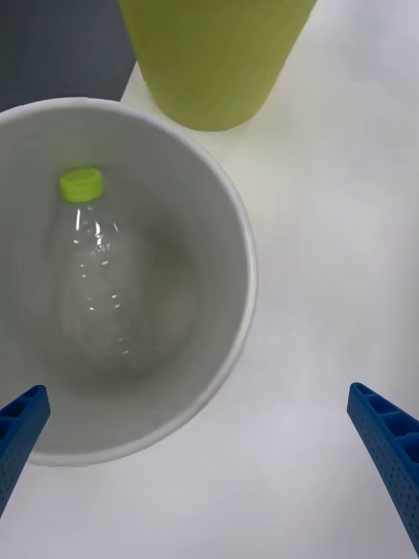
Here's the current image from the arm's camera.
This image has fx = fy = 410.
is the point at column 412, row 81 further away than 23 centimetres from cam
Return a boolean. True
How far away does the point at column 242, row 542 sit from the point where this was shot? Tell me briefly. Approximately 41.7 centimetres.
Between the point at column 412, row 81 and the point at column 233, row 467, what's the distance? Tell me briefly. Around 51.1 centimetres.
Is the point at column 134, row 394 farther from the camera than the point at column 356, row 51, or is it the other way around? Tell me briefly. Farther: the point at column 356, row 51
